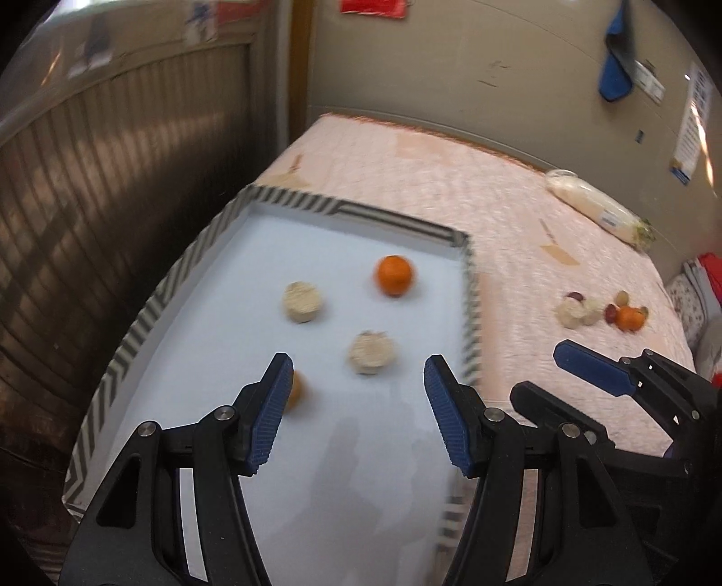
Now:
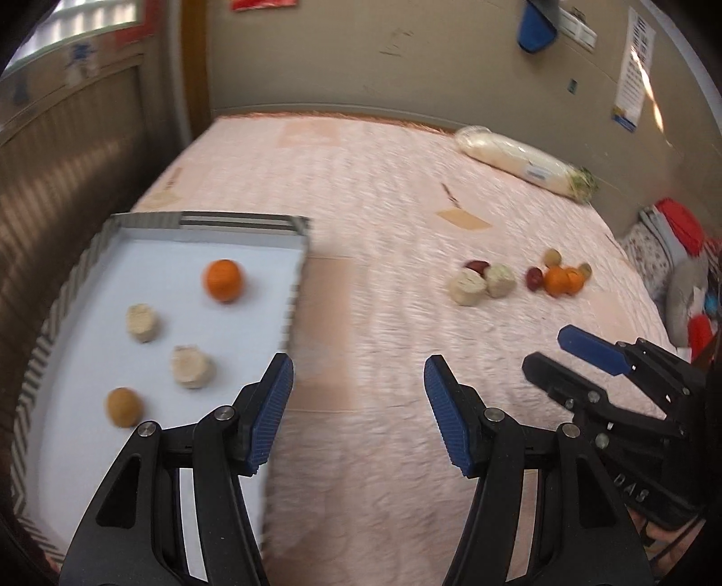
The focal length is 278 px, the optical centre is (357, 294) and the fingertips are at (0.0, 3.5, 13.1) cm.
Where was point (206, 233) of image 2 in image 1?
[361, 226]
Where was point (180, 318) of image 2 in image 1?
[341, 304]
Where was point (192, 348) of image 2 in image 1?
[380, 334]
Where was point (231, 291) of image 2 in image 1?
[406, 286]
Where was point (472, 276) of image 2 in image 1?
[575, 304]
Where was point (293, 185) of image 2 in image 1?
[425, 198]
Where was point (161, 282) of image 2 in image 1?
[312, 265]
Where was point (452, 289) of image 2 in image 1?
[561, 313]
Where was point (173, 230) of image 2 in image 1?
[323, 216]
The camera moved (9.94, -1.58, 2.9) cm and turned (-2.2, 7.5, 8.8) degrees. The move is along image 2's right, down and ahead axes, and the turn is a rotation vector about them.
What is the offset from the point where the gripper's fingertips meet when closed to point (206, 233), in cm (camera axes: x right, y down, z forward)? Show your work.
In image 1: (361, 226)
Lens distortion: too large to triangulate
Estimated depth ~ 22.6 cm
Right of the camera ~ -13.9 cm
Down from the camera ~ -5.7 cm
From the fingertips = (right, down, depth) - fingertips = (-13.9, -5.7, 22.6) - (0.0, 3.5, 13.1) = (-13.9, -9.2, 9.5) cm
Between the fingers? no
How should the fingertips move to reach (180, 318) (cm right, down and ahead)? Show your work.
In image 1: (341, 304)
Lens distortion: too large to triangulate
Estimated depth ~ 18.5 cm
Right of the camera ~ -13.8 cm
Down from the camera ~ 1.9 cm
From the fingertips = (right, down, depth) - fingertips = (-13.8, 1.9, 18.5) - (0.0, 3.5, 13.1) = (-13.8, -1.6, 5.4) cm
Between the fingers? no
